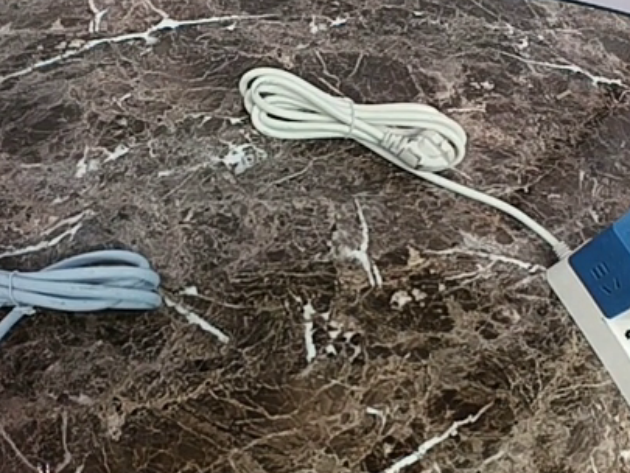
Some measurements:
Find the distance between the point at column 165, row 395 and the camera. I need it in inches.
12.2
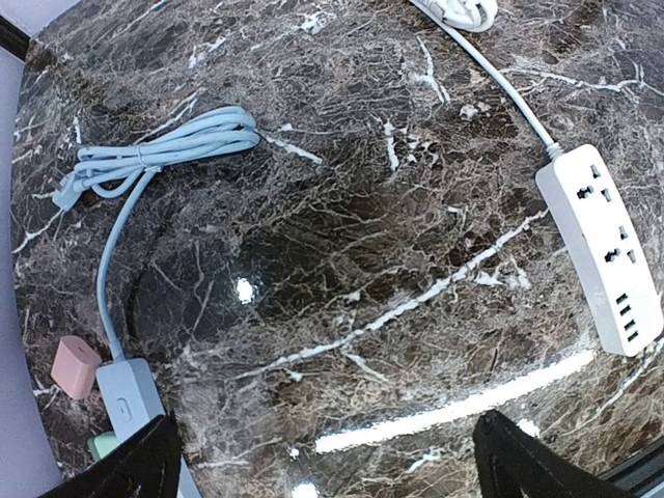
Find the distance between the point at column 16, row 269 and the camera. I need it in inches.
11.8
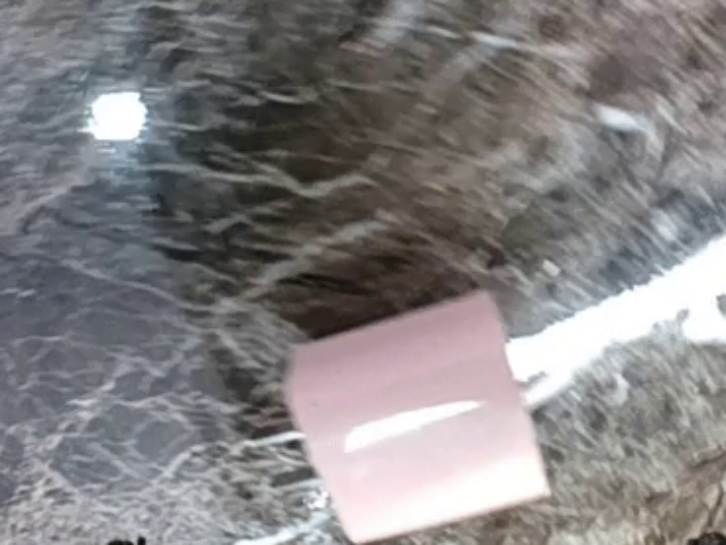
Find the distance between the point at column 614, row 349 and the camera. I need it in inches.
5.7
